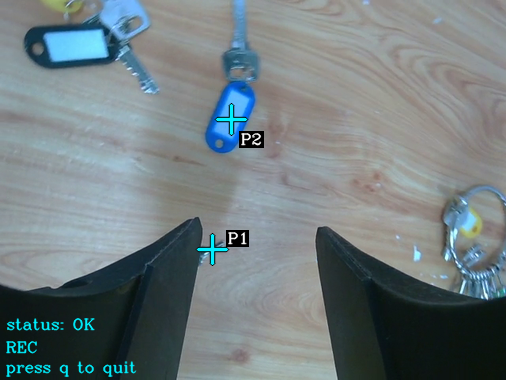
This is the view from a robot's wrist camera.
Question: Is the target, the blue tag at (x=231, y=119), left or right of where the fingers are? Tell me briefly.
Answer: Left, I think.

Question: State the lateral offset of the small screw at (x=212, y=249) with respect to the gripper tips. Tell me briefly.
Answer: Probably 3.2 cm left.

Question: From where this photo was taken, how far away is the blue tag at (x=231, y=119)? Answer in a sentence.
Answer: It's about 20.4 cm away.

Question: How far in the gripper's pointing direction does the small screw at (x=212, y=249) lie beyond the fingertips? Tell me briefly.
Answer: Estimated 2.7 cm.

